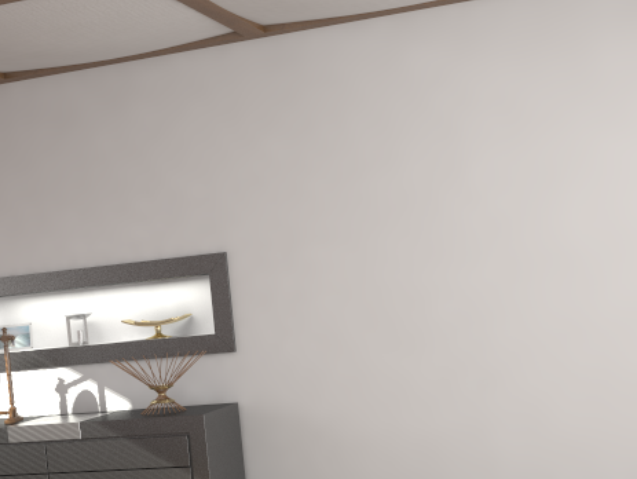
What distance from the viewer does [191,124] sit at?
6.27m

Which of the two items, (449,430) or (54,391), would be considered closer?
(449,430)

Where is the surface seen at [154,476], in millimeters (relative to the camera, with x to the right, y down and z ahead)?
(-776, 1127, 5697)

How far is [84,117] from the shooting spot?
6.43 metres

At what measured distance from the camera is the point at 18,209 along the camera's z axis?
6.52 meters

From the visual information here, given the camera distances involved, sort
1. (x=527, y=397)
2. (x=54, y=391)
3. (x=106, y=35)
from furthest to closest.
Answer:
(x=54, y=391) > (x=527, y=397) > (x=106, y=35)

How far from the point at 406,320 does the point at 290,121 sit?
1135 mm

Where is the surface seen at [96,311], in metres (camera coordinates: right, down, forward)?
(-1.22, 0.40, 6.67)

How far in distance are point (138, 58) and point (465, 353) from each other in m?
2.16

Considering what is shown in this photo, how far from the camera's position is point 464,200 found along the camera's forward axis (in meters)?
5.90

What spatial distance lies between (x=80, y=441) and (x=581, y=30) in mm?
3024

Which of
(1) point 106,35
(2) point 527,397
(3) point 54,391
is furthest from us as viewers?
(3) point 54,391

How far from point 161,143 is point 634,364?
2562mm

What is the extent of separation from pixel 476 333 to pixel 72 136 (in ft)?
7.71

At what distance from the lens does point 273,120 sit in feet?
20.2

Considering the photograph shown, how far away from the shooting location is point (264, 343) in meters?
6.15

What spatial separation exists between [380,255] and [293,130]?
29.9 inches

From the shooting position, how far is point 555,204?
5.80m

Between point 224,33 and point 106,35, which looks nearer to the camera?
point 106,35

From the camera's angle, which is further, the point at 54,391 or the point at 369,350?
the point at 54,391

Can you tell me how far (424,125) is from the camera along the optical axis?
235 inches

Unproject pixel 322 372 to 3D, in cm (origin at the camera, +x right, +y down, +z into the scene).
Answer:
(2, 66, 607)

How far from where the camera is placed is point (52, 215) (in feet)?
21.2
